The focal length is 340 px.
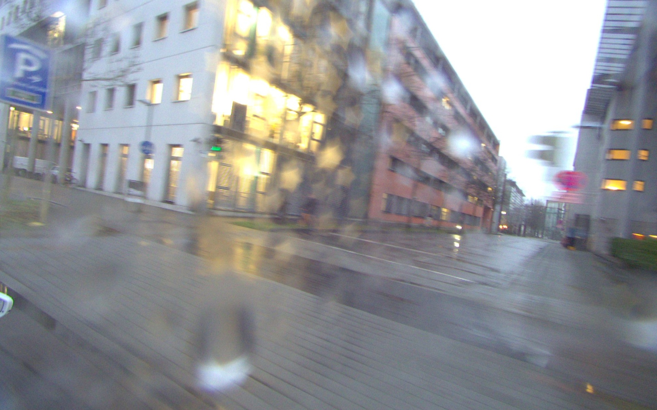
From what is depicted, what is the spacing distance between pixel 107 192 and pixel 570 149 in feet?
77.3

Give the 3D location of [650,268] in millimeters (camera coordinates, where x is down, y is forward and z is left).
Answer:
(1734, 11293, -10714)

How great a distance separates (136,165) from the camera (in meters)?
19.2

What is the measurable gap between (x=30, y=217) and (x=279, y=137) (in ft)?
42.3

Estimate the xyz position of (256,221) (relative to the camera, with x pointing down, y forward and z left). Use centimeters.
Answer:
(34, 1626, 356)

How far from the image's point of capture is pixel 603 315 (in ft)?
21.8

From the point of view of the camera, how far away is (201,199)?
11.7m

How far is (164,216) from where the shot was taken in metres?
13.9

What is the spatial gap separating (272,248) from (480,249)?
46.8 feet

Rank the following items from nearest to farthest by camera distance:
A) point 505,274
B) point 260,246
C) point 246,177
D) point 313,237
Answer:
point 260,246 → point 505,274 → point 313,237 → point 246,177

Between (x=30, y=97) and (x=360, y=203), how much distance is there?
2365 cm

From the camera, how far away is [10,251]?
6204mm

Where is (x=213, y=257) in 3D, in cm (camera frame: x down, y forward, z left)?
(90, 735, 254)

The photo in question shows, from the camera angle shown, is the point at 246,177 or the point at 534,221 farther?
the point at 246,177

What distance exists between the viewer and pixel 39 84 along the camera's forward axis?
8285mm

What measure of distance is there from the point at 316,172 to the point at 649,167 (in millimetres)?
32857

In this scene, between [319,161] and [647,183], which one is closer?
[319,161]

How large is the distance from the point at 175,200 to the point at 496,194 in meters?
36.1

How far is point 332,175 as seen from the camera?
25.0 meters

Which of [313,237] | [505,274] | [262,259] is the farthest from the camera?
[313,237]

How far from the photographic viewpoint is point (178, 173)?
56.1 ft

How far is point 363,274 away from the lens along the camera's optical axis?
25.7ft

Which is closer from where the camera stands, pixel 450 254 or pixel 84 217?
pixel 84 217
